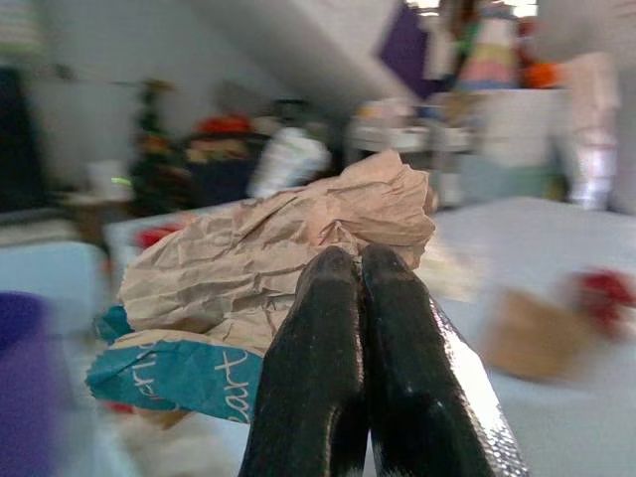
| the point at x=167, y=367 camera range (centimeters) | 11 |
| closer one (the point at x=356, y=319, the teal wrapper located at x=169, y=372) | point at x=356, y=319 |
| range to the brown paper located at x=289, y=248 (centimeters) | 13 |
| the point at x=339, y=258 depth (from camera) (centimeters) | 8 |
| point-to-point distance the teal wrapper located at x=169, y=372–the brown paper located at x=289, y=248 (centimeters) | 5 |
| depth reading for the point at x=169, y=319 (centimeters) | 13 |
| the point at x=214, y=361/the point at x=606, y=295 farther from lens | point at x=606, y=295 |
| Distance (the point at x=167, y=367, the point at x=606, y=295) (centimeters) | 38 |
